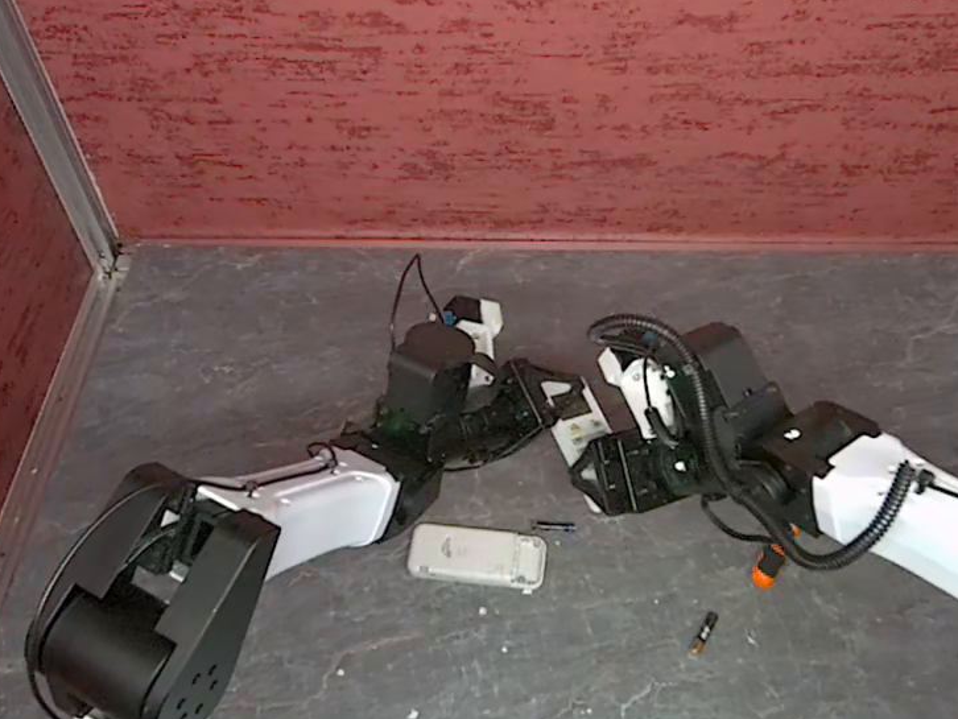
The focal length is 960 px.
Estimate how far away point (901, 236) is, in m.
1.285
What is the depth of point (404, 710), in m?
0.863
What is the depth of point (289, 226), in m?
1.254
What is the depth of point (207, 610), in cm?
49.2
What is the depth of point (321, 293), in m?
1.194
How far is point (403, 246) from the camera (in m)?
1.270
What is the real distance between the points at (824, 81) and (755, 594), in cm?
56.8
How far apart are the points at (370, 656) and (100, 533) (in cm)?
43.1
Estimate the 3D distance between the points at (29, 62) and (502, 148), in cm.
53.2
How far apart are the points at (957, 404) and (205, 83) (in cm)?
93.0
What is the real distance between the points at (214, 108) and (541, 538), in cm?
61.9
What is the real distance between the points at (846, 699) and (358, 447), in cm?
51.1
